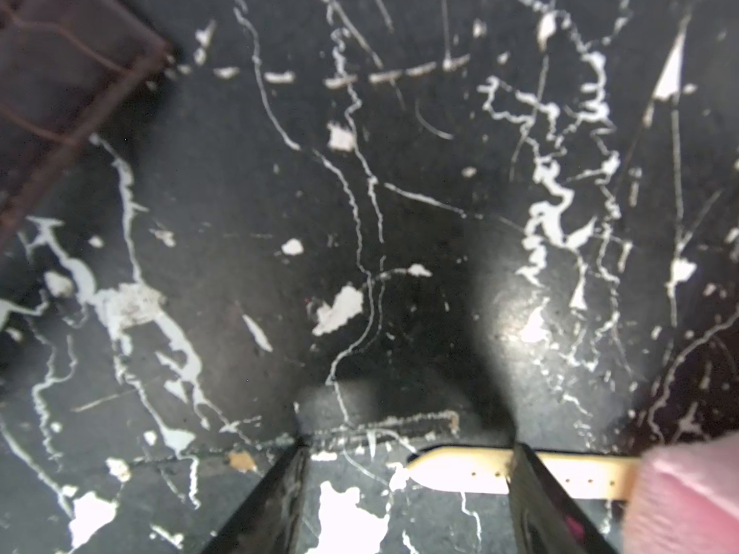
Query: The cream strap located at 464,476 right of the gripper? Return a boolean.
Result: True
